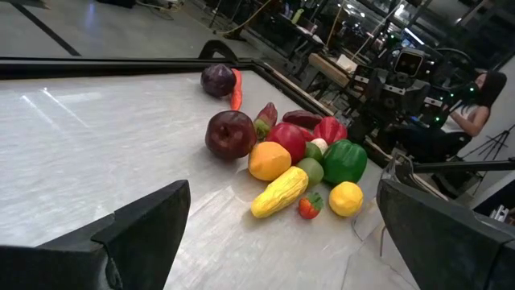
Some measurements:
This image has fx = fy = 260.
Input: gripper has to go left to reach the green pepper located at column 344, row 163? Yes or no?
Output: no
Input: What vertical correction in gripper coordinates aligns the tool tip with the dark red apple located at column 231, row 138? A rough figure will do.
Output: down 5 cm
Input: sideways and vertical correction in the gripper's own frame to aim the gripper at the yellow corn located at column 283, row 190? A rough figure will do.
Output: right 2 cm, then down 11 cm
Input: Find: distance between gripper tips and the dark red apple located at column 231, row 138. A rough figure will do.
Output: 23 cm
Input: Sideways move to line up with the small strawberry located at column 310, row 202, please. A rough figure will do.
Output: right 6 cm
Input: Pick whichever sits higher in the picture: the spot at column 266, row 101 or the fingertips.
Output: the spot at column 266, row 101
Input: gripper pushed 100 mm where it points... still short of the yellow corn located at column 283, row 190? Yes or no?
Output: yes
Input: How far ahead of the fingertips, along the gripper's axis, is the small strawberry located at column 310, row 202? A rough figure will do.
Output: 21 cm
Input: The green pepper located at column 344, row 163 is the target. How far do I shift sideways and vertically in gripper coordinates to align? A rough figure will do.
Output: right 13 cm, then down 12 cm
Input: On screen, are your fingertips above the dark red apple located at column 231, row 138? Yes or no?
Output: no
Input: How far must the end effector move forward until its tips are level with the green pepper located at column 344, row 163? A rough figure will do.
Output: 30 cm
